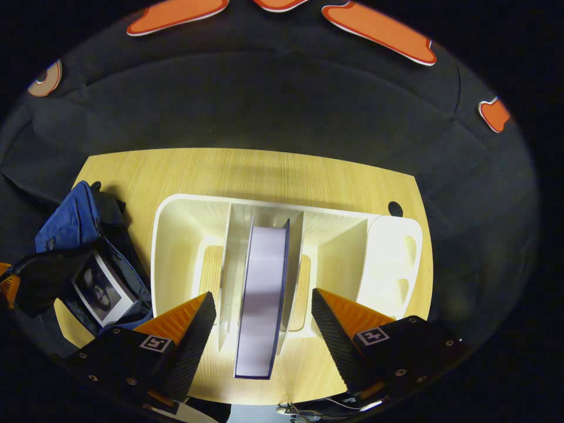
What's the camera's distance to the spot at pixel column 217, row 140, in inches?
14.7in
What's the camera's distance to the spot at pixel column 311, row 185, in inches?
16.5in
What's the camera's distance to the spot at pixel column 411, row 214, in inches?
17.1in
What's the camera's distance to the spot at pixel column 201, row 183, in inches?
14.5in
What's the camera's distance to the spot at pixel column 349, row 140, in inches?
15.6in
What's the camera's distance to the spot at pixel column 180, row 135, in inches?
13.2in
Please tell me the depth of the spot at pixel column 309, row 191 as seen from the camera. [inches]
16.3in
